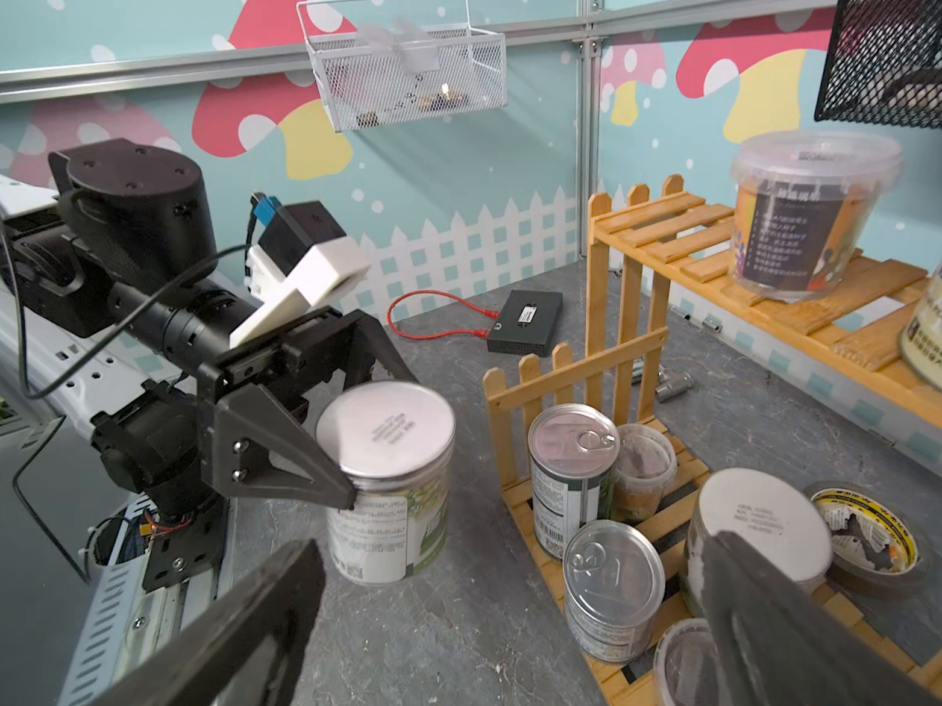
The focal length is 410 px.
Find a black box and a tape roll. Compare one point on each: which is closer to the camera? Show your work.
Black box: at (521, 334), depth ≈ 67.5 cm
Tape roll: at (882, 552), depth ≈ 38.0 cm
Comparison: 38.0 < 67.5
Answer: tape roll
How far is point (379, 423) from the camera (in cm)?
26.0
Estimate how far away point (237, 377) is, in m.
0.229
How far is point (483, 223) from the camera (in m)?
0.837
